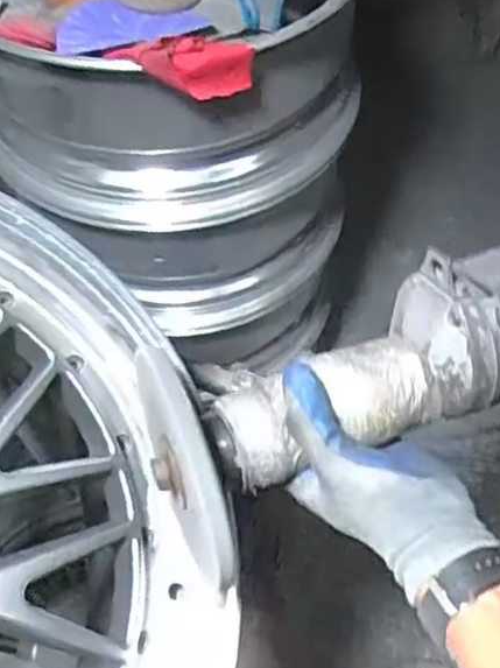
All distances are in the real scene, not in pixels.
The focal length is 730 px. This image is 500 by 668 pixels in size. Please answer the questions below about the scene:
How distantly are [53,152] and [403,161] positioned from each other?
1.041m

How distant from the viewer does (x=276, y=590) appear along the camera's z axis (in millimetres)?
1214

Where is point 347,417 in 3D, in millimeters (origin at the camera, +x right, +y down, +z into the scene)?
(62, 52, 467)

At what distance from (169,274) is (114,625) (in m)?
0.500

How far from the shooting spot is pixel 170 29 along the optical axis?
0.680m

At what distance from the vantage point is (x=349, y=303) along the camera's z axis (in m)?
1.590

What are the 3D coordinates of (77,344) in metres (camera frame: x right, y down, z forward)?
(-0.124, 0.007, 0.537)

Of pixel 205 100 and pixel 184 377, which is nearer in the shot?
pixel 184 377

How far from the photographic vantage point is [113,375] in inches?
21.24

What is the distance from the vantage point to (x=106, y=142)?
2.492 ft

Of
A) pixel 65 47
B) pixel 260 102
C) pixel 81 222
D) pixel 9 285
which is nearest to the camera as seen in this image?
pixel 9 285

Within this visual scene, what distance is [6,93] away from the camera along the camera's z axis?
75.0cm

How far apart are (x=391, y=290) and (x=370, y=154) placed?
1.014 ft

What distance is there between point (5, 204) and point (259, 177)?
1.281ft

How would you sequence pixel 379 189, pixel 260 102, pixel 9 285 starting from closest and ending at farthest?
pixel 9 285 < pixel 260 102 < pixel 379 189

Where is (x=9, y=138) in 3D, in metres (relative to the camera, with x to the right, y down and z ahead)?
(-0.269, -0.221, 0.823)

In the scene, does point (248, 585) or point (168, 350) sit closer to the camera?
point (168, 350)

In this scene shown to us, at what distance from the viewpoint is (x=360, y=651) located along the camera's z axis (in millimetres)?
1200

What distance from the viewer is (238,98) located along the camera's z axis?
0.709 meters

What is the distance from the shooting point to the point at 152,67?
64.2cm

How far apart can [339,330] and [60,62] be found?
996 millimetres

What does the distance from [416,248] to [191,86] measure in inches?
42.21
